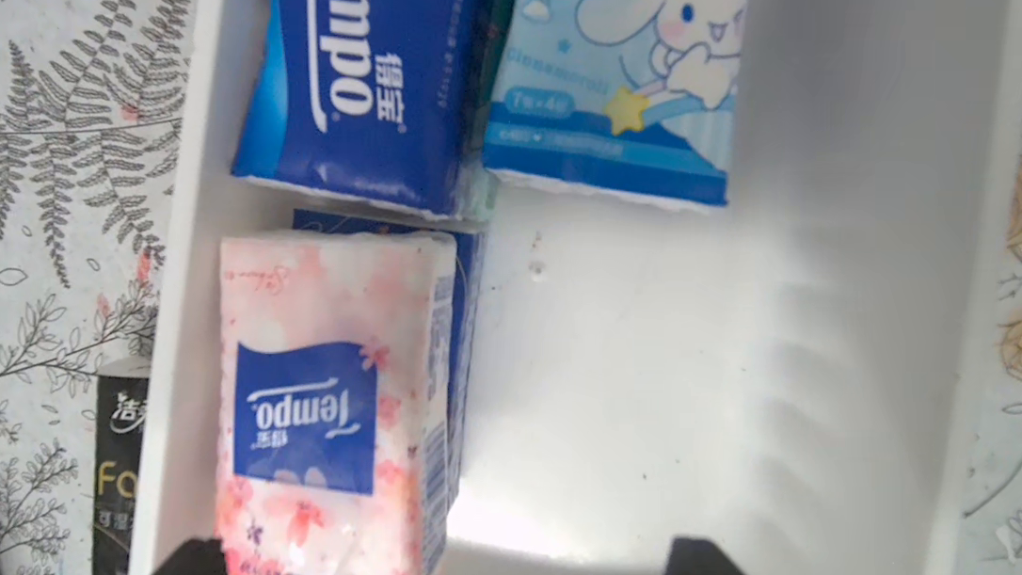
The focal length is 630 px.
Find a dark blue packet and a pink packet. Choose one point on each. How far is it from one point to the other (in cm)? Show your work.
Dark blue packet: pixel (373, 12), depth: about 13.3 cm
Pink packet: pixel (332, 420), depth: about 13.3 cm
Offset across the image: about 8.0 cm
Depth offset = 13.3 - 13.3 = 0.0 cm
Distance = sqrt(offset across the image^2 + depth offset^2) = sqrt(8.0^2 + 0.0^2) = 8.0 cm
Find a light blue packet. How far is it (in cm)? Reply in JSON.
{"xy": [626, 12], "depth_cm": 12.7}
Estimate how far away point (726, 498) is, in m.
0.184
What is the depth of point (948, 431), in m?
0.121
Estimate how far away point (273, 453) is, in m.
0.136
